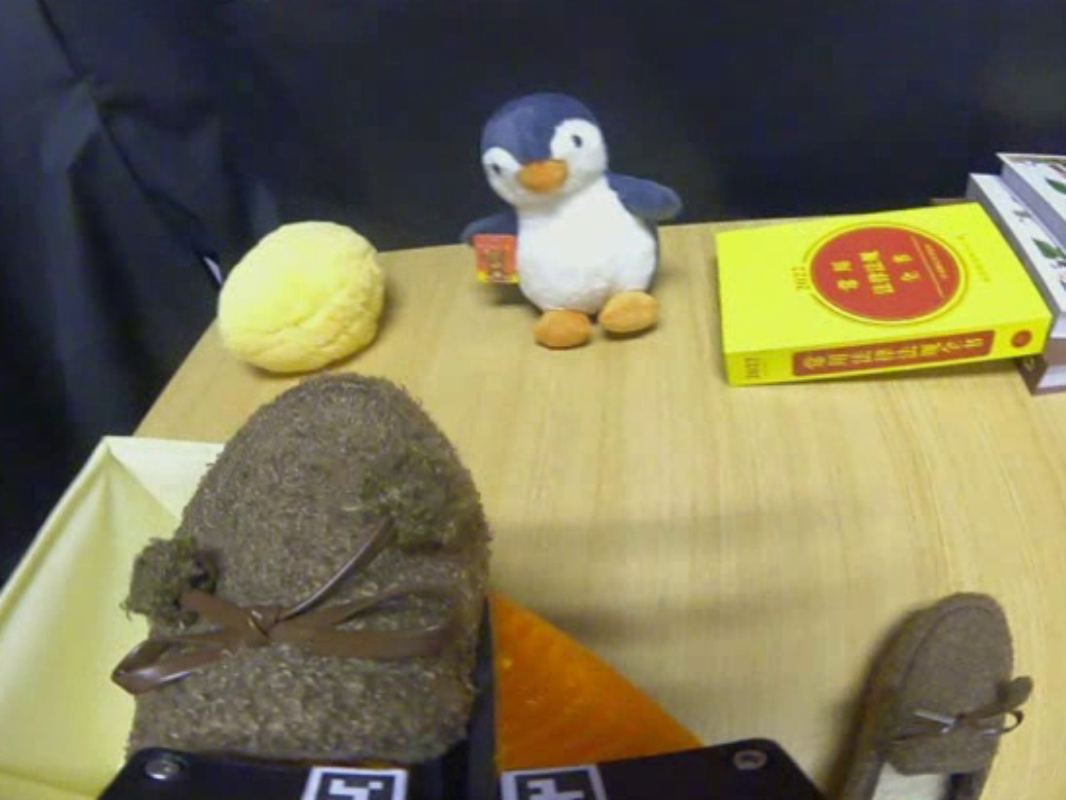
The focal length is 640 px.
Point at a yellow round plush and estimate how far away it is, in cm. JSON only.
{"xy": [306, 287], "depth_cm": 55.0}
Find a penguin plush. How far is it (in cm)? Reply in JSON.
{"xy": [582, 213], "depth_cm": 50.5}
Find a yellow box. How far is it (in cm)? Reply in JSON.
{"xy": [893, 290], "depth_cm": 41.3}
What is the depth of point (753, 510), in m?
0.37
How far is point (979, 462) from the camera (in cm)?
32.9
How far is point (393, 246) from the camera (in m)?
0.91
